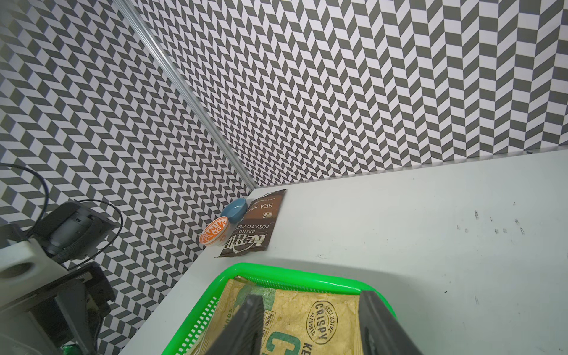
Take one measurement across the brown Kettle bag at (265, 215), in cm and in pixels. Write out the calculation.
Physical span ≈ 26.4 cm
Edges: (240, 255), (281, 190)
Span in pixels = √((281 − 240)² + (255 − 190)²) = 77 px
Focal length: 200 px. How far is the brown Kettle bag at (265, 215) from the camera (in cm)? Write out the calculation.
Distance = focal length × physical span ÷ span in pixels = 200 × 26.4 ÷ 77 = 68.6 cm
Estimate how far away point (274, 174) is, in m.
0.838
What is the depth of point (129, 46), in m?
0.632
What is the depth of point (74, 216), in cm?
25.6
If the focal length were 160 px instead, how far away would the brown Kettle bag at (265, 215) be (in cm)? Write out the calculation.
Distance = focal length × physical span ÷ span in pixels = 160 × 26.4 ÷ 77 = 54.9 cm
